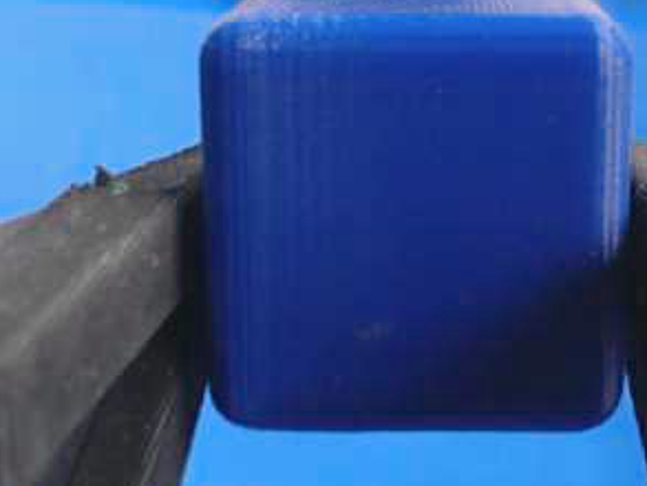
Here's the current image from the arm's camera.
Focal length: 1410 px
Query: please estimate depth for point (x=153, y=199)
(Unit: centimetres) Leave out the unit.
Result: 13.8
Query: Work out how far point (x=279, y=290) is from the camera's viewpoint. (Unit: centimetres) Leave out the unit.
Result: 13.9
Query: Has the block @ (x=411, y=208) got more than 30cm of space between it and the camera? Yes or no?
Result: no
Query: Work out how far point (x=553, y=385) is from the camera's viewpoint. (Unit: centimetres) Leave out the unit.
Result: 14.0
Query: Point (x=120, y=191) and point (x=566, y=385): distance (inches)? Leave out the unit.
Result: 1.9
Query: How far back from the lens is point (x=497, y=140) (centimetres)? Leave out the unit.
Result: 13.4
